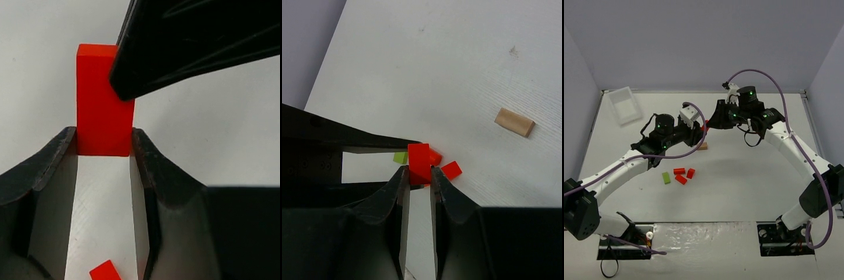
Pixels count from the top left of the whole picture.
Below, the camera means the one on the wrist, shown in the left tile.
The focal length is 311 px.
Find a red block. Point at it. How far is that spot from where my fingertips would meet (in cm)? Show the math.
Where the fingertips would meet: pixel (104, 135), depth ≈ 14.9 cm
Red block: pixel (102, 95), depth ≈ 13.0 cm
Forward = object depth − fingertip depth = 13.0 − 14.9 = -1.9 cm
Right of the fingertips ≈ 0.0 cm
Down from the fingertips ≈ -1.9 cm
Total distance = √(forward² + right² + down²) = √((-1.9)² + 0.0² + (-1.9)²) = 2.7 cm
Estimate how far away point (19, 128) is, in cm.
37.1
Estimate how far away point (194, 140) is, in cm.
38.4
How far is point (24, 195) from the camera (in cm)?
7.0
